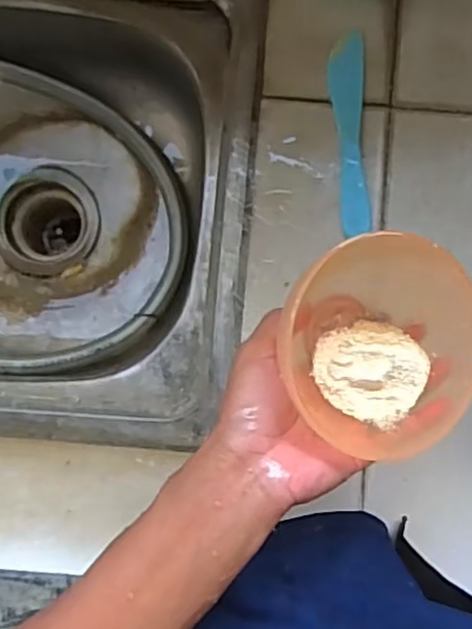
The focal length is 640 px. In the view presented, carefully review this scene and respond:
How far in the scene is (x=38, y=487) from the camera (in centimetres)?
52.3

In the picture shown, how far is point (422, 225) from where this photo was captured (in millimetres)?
519

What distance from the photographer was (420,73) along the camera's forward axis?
0.534m

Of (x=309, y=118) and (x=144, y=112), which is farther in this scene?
(x=144, y=112)

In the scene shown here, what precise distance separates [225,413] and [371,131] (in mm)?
299

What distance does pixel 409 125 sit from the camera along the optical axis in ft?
1.738

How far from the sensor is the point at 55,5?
23.67 inches

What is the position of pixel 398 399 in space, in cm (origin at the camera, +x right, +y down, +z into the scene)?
(10.0, 5.2, 38.1)

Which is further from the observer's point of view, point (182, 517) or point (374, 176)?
point (374, 176)

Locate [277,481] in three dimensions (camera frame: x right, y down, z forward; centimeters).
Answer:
(2.2, 8.9, 33.5)

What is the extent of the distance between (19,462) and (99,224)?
26.1 cm

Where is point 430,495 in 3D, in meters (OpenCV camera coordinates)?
(0.157, 0.146, 0.493)

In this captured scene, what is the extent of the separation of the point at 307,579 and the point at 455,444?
17.6 centimetres

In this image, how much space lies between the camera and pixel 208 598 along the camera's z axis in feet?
1.091

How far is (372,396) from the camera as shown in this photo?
384 mm

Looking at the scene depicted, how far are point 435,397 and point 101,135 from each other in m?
0.467

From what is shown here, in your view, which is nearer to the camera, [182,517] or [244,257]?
[182,517]

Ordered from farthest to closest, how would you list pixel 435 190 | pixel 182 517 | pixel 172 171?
pixel 172 171, pixel 435 190, pixel 182 517

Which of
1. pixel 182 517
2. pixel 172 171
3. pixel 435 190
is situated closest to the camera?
pixel 182 517

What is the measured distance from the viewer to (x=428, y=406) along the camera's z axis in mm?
375

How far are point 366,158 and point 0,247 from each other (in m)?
0.380

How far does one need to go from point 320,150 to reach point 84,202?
0.885ft

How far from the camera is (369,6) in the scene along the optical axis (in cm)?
54.5
